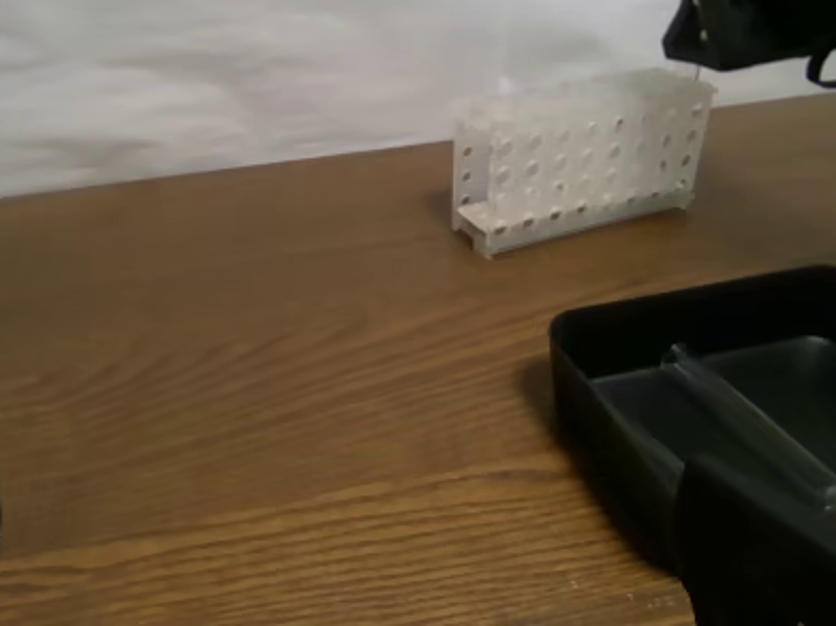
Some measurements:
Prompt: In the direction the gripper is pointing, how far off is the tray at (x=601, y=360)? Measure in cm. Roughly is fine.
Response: About 23 centimetres

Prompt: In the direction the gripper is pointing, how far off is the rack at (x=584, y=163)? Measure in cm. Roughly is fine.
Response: About 39 centimetres

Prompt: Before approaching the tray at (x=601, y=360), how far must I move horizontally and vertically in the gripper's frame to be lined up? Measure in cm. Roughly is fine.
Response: Right 13 centimetres / down 14 centimetres

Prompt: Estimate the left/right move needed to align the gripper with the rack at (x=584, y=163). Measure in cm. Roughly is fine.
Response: Right 15 centimetres

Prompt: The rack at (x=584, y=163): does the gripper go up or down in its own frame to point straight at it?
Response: Down

